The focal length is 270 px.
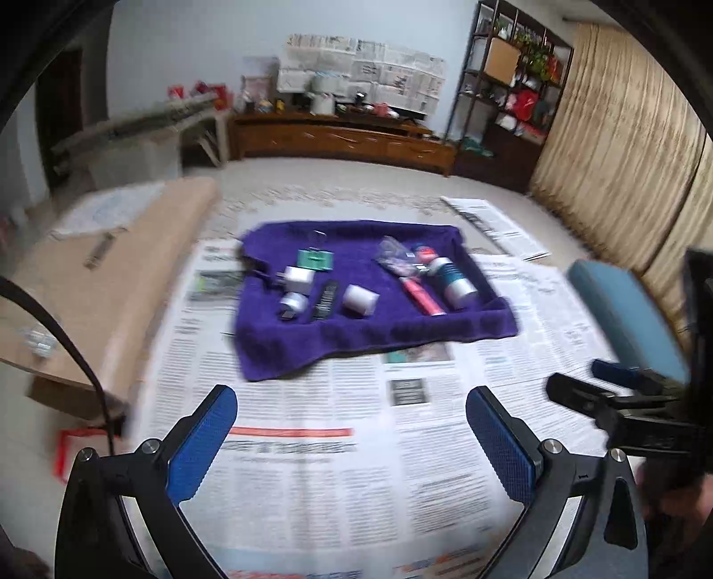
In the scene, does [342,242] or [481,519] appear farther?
[342,242]

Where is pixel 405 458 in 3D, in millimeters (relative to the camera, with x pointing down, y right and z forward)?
(138, 50, 226)

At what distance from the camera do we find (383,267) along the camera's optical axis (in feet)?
1.303

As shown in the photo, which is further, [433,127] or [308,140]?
[433,127]

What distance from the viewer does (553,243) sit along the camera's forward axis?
5.418 feet

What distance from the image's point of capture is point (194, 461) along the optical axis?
0.068 m

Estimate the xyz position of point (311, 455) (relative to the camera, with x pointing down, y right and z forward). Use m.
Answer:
(0.129, -0.036, 0.217)

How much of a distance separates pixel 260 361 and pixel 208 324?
0.091 m

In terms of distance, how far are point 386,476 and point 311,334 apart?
0.498ft

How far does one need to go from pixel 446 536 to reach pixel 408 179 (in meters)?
2.061

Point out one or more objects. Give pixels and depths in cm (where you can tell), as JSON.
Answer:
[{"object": "purple towel", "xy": [357, 339], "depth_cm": 28.1}, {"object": "teal chair", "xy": [624, 307]}]

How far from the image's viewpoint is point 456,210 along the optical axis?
60.3cm

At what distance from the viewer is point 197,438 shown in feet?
0.239

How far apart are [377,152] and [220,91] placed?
1.336 metres

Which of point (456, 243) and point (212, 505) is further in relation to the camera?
point (456, 243)

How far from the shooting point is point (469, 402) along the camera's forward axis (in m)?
0.104

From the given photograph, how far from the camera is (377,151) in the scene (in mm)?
1865

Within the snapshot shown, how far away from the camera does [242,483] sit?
0.616 feet
